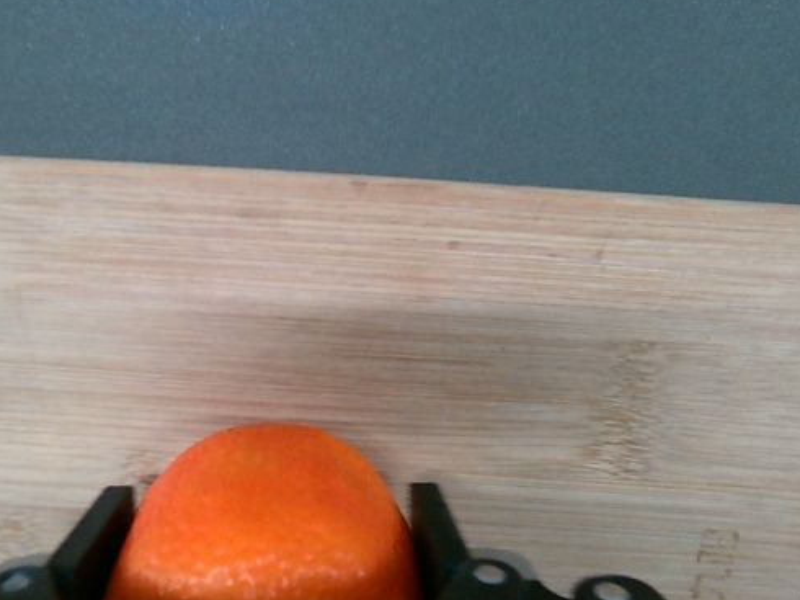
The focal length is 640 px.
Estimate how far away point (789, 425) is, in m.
0.160
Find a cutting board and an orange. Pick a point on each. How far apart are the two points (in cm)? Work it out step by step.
Cutting board: at (20, 331), depth ≈ 16.0 cm
Orange: at (266, 569), depth ≈ 11.1 cm
Difference across the image ≈ 7.7 cm
Depth difference = 16.0 - 11.1 = 4.9 cm
Total distance = √(difference across the image² + depth difference²) = √(7.7² + 4.9²) = 9.1 cm
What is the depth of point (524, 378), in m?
0.159
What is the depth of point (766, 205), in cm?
15.3
